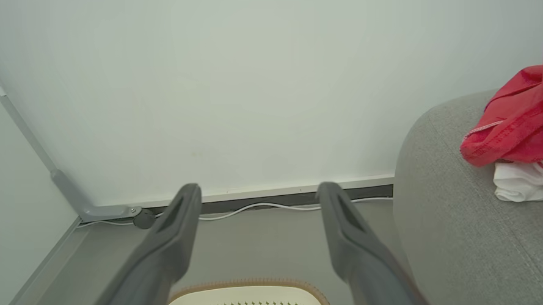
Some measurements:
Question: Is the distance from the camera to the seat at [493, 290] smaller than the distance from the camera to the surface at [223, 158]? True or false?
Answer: True.

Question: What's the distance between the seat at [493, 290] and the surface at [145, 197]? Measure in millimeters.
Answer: 773 millimetres.

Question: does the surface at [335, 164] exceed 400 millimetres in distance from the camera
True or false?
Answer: True.

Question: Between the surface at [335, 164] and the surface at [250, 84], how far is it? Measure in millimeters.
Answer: 268 millimetres.

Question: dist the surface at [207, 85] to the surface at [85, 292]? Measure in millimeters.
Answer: 561 millimetres.

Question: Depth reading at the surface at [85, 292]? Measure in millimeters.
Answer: 661 millimetres.

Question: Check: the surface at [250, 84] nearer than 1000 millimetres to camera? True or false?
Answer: True.

